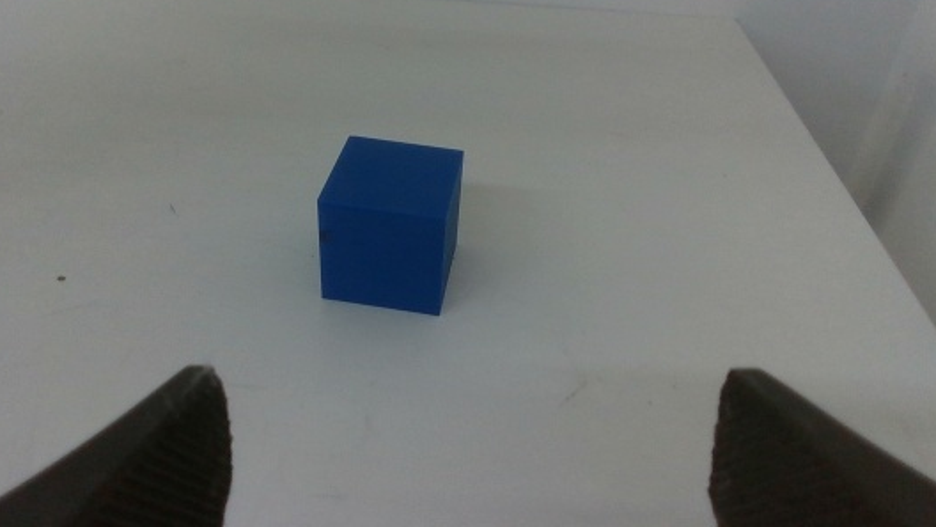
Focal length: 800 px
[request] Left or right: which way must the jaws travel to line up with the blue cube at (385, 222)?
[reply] left
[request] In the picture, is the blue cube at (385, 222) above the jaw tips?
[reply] yes
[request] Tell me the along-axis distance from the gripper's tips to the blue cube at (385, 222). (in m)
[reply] 0.180 m
